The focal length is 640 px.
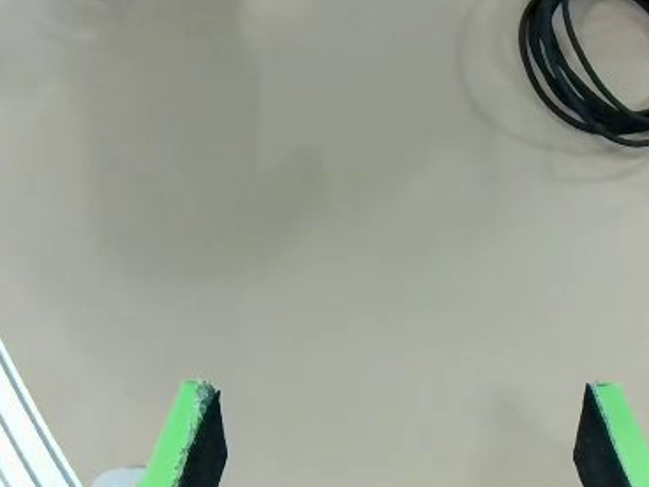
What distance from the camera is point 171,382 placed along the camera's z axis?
14.14 inches

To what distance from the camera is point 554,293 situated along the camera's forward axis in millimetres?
359

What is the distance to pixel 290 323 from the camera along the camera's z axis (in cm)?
36.3

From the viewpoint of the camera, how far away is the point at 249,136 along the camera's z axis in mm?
390

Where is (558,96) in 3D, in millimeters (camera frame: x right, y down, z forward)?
(146, -93, 376)

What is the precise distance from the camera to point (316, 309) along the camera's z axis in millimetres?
364

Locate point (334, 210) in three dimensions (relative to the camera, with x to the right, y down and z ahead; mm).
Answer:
(6, -19, 376)

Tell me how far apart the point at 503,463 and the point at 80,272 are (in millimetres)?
276

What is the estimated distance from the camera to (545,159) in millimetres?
376

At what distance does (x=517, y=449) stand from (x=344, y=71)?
0.830 feet

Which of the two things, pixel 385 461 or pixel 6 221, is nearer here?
pixel 385 461

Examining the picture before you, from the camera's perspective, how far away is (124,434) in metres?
0.354

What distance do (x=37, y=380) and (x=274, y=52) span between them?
0.256 metres

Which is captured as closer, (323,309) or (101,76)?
(323,309)

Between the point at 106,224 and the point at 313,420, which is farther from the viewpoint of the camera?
the point at 106,224

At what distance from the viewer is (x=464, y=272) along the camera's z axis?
0.364 m

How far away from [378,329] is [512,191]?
0.380 feet
